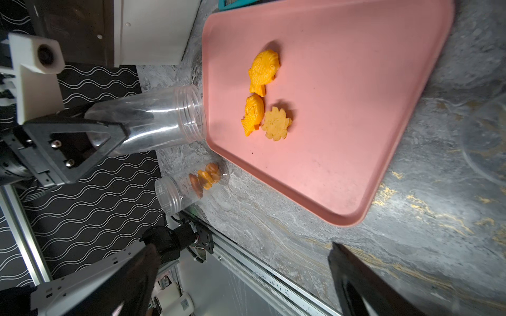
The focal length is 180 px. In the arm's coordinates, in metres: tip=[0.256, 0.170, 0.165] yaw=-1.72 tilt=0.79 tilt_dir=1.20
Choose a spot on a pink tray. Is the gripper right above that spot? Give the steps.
Pink tray: at (359, 50)
Going straight down, the gripper lands at: (342, 171)
Offset right in the image ≈ -0.002 m
Offset up in the image ≈ 0.114 m
Image right, in the arm's axes = (cos(yaw), sin(yaw)) = (cos(-1.72), sin(-1.72)) = (-0.149, -0.989)
Image up, in the arm's axes = (-sin(yaw), cos(yaw)) = (0.989, -0.149)
Move = offset right × image right + offset up × image up = -0.002 × (-0.149, -0.989) + 0.114 × (0.989, -0.149) = (0.113, -0.015) m
New position = tip + move = (0.256, 0.170) + (0.113, -0.015) = (0.369, 0.155) m
Distance to move = √(0.113² + (-0.015)²) = 0.114 m
Lined up (within 0.02 m)? 0.114 ≥ 0.02, so no
